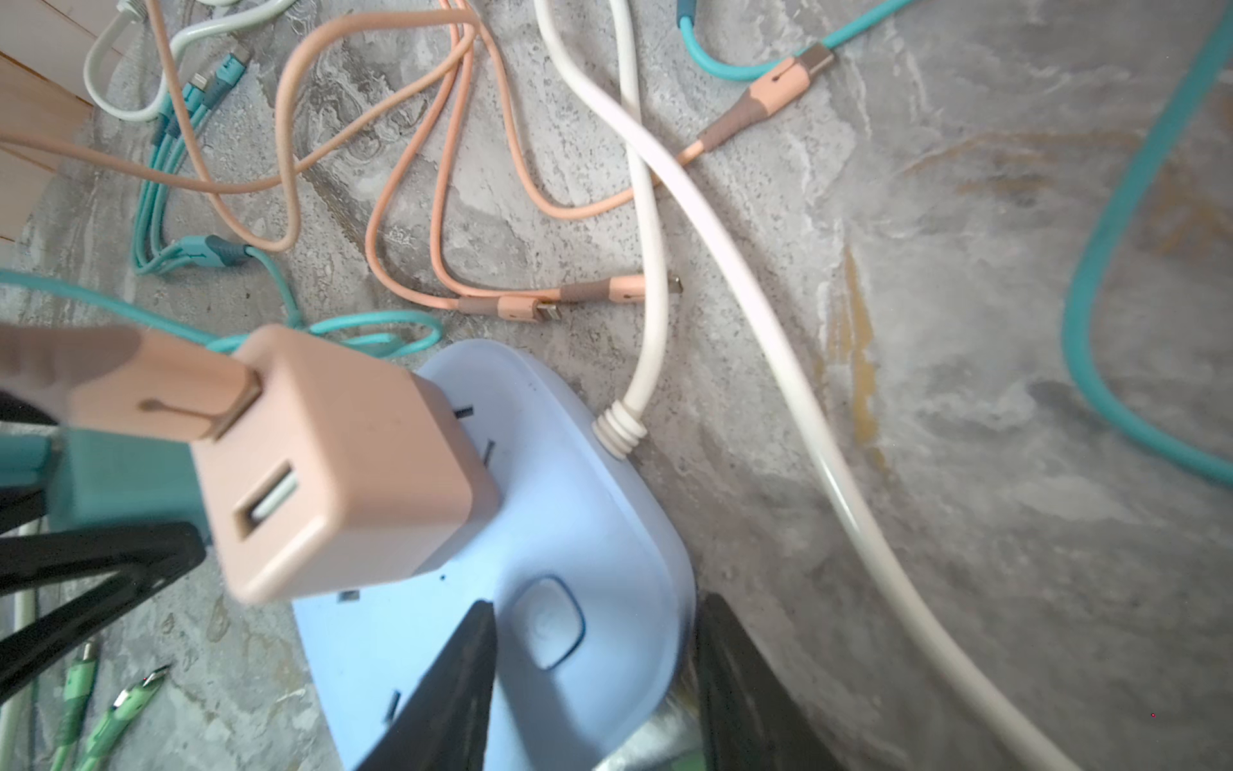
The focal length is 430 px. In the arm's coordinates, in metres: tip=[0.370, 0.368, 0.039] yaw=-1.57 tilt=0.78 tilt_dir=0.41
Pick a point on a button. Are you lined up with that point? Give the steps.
Button: at (546, 617)
Where the gripper would land, going straight down: (581, 623)
Gap right in the image ≈ -0.007 m
Gap up in the image ≈ 0.001 m
Image right, in the arm's axes = (cos(yaw), sin(yaw)) = (cos(-1.57), sin(-1.57)) = (0.001, -1.000)
Image up, in the arm's axes = (-sin(yaw), cos(yaw)) = (1.000, 0.001)
Move = gap right × image right + gap up × image up = -0.007 × (0.001, -1.000) + 0.001 × (1.000, 0.001) = (0.001, 0.007) m
Goal = tip + move = (0.370, 0.368) + (0.001, 0.007) = (0.371, 0.375) m
Distance to move = √(0.001² + 0.007²) = 0.007 m
Lined up (within 0.02 m)? 0.007 < 0.02, so yes
